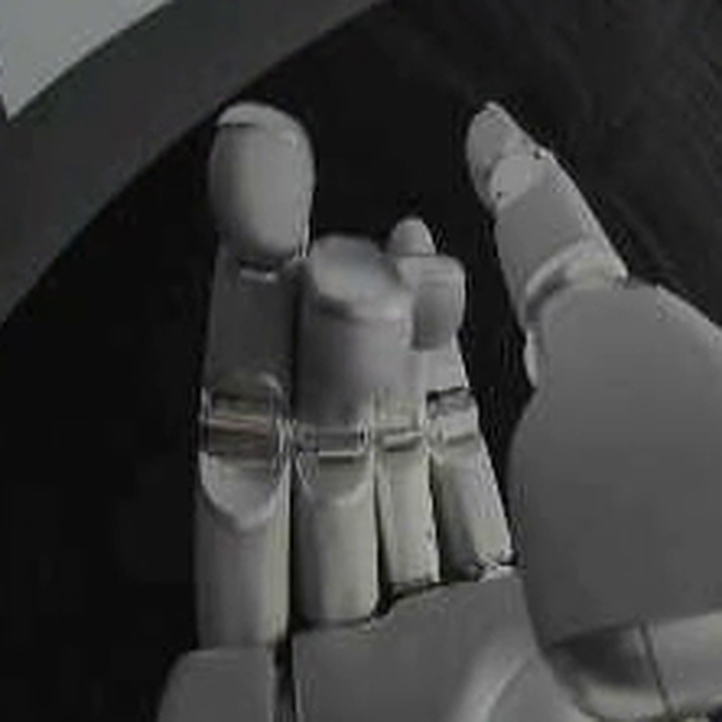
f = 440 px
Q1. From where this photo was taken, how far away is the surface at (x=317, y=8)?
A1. 324mm

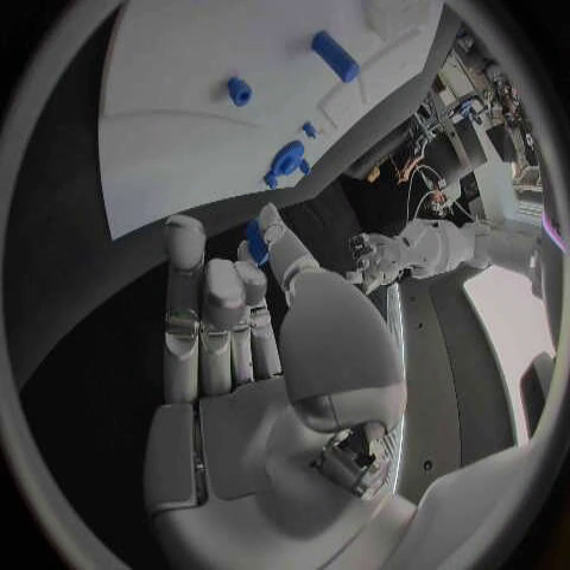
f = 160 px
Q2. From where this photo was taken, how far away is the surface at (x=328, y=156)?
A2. 359mm

